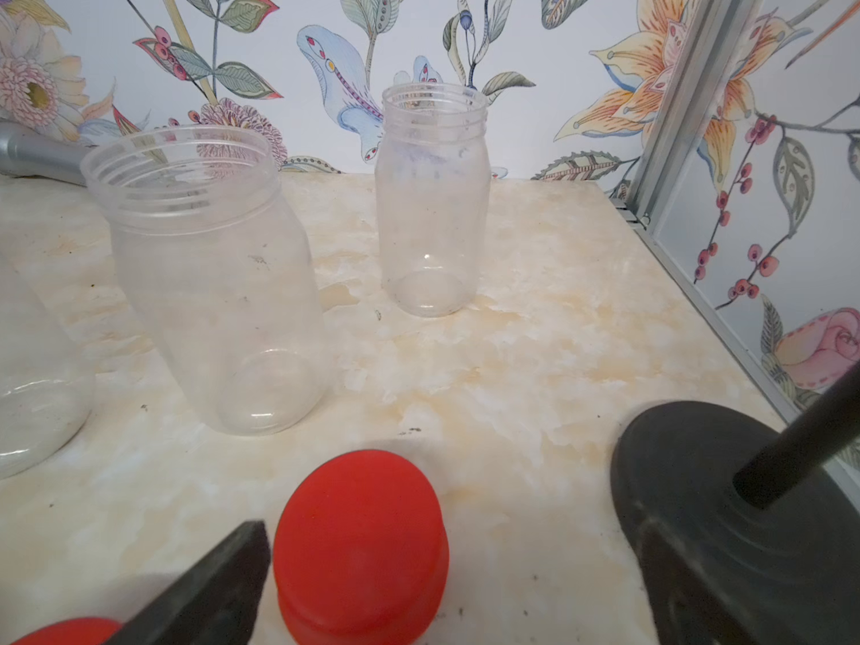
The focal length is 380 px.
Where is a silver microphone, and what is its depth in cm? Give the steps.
Location: (13, 149)
Edge pixels: (16, 176), (31, 130)
Size in the image = √((31 − 16)² + (176 − 130)²) = 48 px
True size ≈ 4.4 cm
Depth = focal length × true size ÷ size in the image = 380 × 4.4 ÷ 48 = 34.8 cm
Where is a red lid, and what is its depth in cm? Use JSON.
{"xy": [360, 536], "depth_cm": 15.0}
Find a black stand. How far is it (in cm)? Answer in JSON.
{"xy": [742, 526], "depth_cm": 17.6}
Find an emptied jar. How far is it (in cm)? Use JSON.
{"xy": [433, 178], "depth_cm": 21.3}
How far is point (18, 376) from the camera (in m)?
0.194
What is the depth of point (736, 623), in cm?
6.6
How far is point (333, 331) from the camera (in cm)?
26.6
